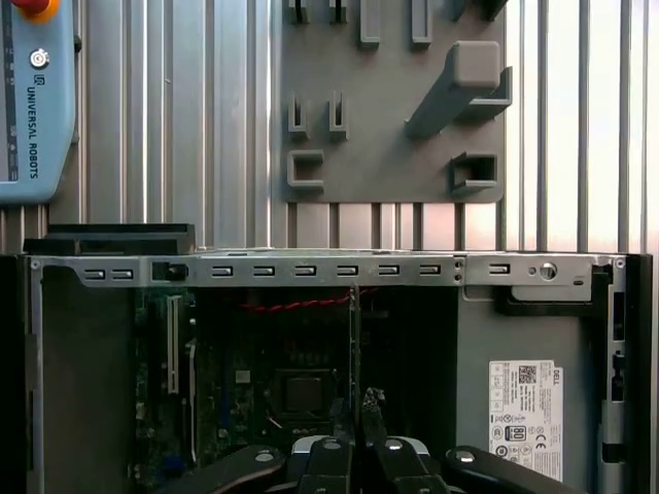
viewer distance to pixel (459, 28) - 37.7 cm
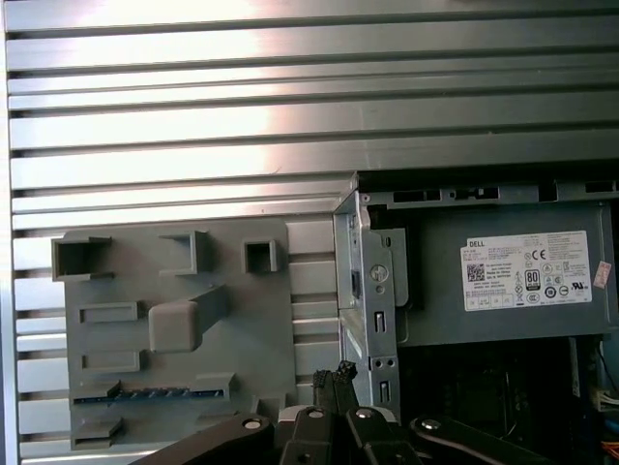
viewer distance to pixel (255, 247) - 34.8 cm
